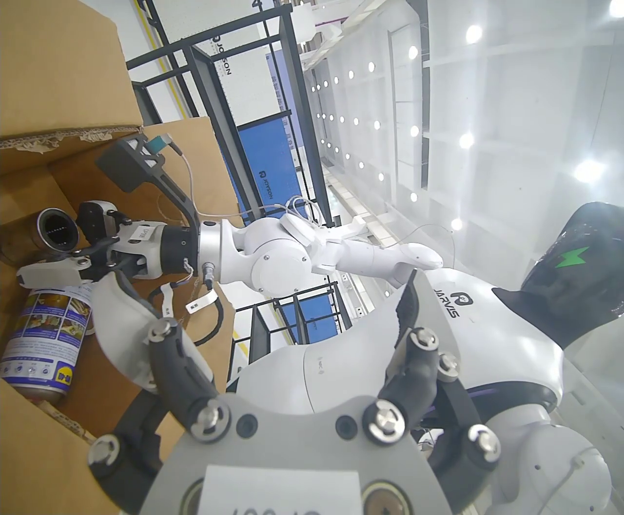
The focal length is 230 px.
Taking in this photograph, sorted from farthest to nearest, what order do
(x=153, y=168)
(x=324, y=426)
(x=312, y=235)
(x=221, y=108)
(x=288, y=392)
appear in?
(x=221, y=108) > (x=288, y=392) > (x=312, y=235) > (x=153, y=168) > (x=324, y=426)

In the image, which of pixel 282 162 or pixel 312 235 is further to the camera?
pixel 282 162

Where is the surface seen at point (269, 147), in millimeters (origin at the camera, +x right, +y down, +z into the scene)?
(-347, -1401, 2828)

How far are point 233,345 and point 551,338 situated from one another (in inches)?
82.11

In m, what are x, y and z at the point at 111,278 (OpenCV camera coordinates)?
(-0.074, 0.007, 0.090)

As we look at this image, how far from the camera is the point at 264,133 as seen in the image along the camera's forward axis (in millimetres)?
2742

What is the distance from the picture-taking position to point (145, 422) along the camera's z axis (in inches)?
3.00

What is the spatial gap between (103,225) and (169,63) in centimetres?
308.5

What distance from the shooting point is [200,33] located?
2.231 ft

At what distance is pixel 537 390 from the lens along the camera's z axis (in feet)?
1.03

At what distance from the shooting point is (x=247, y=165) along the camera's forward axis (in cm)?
122.2

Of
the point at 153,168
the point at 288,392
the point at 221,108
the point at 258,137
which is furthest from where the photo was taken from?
the point at 258,137

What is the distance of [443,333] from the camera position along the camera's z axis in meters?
0.09

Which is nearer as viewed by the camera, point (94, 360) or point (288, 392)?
point (94, 360)

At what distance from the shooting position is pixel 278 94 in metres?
2.56

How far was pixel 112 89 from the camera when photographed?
234 mm

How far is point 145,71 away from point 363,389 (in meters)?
2.80

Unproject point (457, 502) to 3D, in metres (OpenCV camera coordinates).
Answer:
(0.041, 0.061, 0.053)

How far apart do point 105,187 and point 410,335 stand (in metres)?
0.44

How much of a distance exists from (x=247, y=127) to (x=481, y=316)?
298.6cm

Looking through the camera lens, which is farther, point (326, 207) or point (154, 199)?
point (326, 207)

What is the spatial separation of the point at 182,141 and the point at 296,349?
490 millimetres

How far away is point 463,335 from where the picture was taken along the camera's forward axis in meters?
0.36
